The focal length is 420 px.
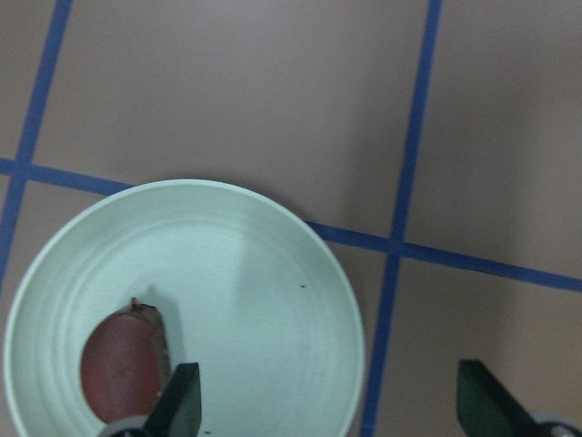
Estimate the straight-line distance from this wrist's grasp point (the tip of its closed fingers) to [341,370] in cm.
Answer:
10.0

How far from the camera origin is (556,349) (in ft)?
0.955

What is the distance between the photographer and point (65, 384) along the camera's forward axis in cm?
24.6

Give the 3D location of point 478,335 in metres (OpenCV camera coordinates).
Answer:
(0.125, 0.080, 0.285)

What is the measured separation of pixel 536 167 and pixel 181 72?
0.828ft

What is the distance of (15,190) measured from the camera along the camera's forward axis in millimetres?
255

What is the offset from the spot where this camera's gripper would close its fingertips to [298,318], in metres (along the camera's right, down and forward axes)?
(-0.009, 0.005, 0.104)

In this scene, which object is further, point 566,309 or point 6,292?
point 566,309

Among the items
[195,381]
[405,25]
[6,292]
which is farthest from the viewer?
[405,25]

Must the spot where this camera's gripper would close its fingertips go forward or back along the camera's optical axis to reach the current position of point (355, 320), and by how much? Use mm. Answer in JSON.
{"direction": "forward", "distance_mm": 89}

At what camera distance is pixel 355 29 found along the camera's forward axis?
28.7 centimetres

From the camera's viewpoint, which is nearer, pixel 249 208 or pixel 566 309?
pixel 249 208

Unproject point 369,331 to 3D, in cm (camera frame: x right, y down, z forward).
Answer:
(4.9, 7.5, 27.6)

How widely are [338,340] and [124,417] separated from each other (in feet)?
0.409

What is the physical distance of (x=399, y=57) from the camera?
29.0cm

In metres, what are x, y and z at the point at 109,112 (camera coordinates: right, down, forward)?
(-0.117, -0.066, 0.264)

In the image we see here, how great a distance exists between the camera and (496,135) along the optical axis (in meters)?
0.295

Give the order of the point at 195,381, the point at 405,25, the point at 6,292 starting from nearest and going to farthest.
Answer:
the point at 195,381 → the point at 6,292 → the point at 405,25

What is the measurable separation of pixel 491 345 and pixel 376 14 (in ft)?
0.787

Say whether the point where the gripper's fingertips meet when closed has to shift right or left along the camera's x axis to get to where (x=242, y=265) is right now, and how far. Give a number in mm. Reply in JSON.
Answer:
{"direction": "left", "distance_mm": 45}

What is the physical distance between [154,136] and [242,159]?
57mm

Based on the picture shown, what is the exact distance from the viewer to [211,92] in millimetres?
273

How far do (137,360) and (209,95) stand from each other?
16.5cm

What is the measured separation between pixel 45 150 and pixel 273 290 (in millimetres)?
165

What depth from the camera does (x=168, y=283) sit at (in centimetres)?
25.9

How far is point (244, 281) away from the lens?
26.4 centimetres

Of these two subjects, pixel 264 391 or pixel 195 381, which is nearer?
pixel 195 381
